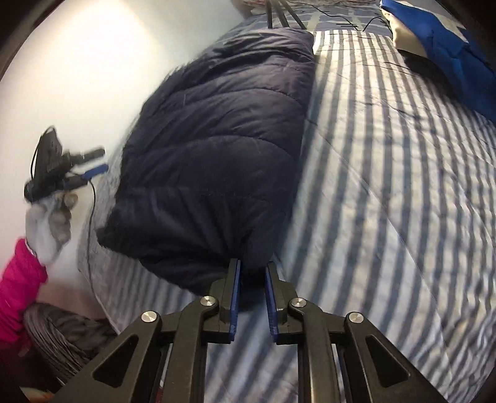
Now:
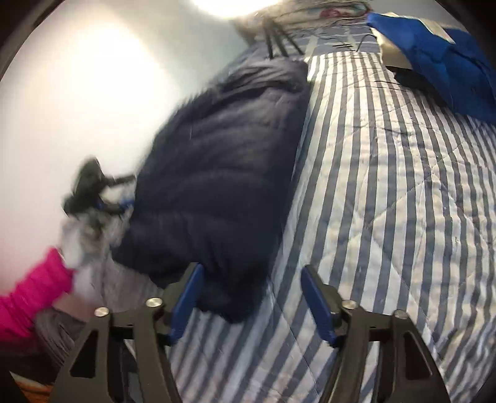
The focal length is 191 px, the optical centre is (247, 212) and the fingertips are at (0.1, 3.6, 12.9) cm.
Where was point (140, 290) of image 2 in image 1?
[130, 274]
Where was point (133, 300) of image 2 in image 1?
[123, 285]
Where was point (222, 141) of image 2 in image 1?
[223, 104]
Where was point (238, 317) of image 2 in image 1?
[246, 304]
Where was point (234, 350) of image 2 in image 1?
[241, 340]
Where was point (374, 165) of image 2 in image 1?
[388, 145]
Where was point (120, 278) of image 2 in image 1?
[107, 262]
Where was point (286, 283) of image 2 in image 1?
[299, 266]
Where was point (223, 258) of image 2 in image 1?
[232, 237]
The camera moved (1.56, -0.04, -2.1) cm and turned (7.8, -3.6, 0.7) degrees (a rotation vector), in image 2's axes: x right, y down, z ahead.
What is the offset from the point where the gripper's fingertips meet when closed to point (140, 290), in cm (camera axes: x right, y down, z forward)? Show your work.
In image 1: (130, 274)
Lens distortion: too large to triangulate
Depth by eye ≈ 20.7 cm
Right of the camera ≈ -14.0 cm
Down from the camera ≈ 10.2 cm
From the fingertips = (right, down, depth) − fingertips = (-14.0, 10.2, 20.7) − (0.1, 3.6, 12.9) = (-14.1, 6.6, 7.8) cm
Between the fingers? no
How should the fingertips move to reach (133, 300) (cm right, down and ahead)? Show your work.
In image 1: (123, 285)
Lens distortion: too large to triangulate
Depth by eye ≈ 20.6 cm
Right of the camera ≈ -15.6 cm
Down from the camera ≈ 12.0 cm
From the fingertips = (right, down, depth) − fingertips = (-15.6, 12.0, 20.6) − (0.1, 3.6, 12.9) = (-15.7, 8.4, 7.7) cm
Between the fingers? no
